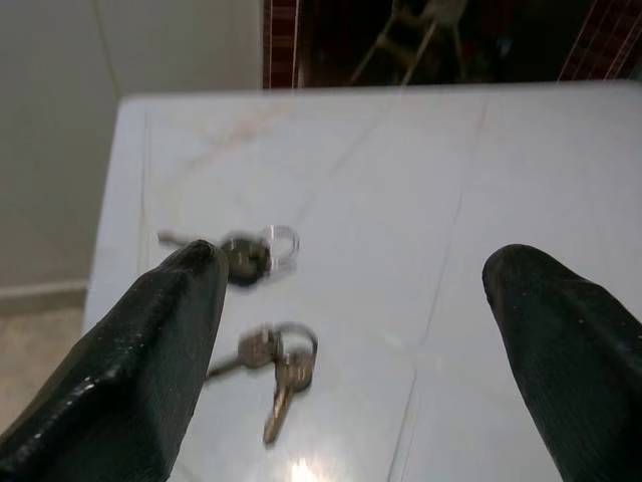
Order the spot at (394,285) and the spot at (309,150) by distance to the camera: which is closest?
spot at (394,285)
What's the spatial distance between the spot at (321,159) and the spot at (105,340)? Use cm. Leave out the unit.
33.3
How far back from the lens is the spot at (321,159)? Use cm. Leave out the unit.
38.2
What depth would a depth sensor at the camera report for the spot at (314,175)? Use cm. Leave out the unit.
35.9
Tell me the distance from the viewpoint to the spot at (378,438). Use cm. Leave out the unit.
18.7
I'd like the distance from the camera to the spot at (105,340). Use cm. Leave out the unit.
6.2
